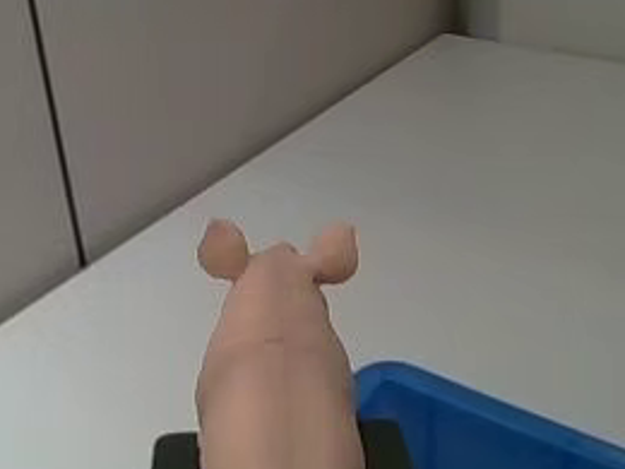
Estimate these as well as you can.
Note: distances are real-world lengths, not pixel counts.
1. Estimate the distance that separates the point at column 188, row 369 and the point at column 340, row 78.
Roughly 32.3 cm
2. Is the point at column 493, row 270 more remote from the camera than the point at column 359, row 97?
No
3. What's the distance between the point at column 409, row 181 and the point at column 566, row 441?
Roughly 31.0 cm
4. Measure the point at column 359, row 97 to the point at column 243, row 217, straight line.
Roughly 18.8 cm
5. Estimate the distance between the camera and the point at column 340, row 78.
Roughly 70.5 cm
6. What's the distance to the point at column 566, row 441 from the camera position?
Roughly 29.9 cm
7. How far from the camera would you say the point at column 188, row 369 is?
Roughly 44.7 cm
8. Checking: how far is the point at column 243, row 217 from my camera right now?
Roughly 56.1 cm
